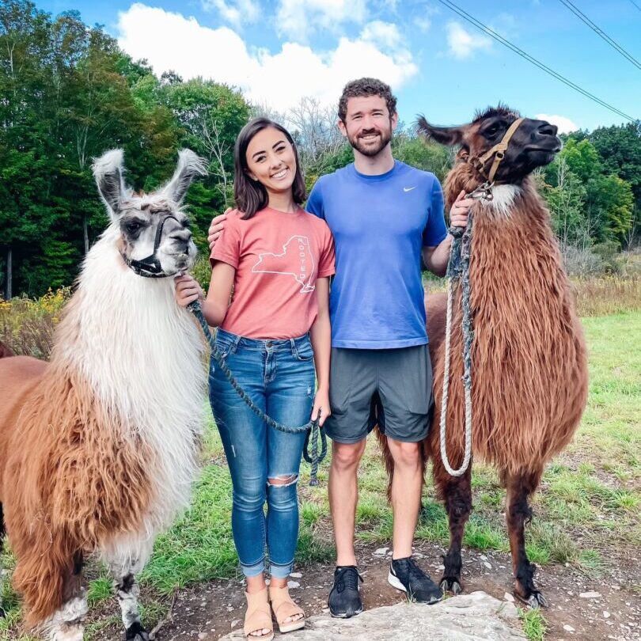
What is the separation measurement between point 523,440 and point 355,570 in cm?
101

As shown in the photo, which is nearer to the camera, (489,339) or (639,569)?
(489,339)

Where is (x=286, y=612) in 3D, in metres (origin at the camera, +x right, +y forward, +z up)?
(-0.15, 2.36, -1.25)

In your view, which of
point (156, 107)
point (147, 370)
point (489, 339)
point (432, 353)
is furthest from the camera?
point (156, 107)

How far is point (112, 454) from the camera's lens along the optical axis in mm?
2025

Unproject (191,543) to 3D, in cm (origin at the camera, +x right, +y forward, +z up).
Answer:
(-80, 342, -139)

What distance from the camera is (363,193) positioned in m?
2.49

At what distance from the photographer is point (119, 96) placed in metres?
24.2

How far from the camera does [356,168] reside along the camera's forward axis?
2566mm

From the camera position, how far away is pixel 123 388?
6.65ft

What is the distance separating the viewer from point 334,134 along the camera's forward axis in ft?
90.9

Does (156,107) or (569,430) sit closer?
(569,430)

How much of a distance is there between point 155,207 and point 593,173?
48.7 metres

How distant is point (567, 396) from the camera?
2.46m

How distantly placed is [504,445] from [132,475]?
158 cm

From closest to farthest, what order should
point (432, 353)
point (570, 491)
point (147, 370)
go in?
point (147, 370)
point (432, 353)
point (570, 491)

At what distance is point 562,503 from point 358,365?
2.32m

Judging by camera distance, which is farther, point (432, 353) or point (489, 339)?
point (432, 353)

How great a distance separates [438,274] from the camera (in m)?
2.84

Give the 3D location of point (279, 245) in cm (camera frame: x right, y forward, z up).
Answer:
(-17, 228, 31)

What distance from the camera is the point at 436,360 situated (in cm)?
280

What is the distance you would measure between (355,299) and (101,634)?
1.99m

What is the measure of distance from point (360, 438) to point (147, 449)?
0.99 m
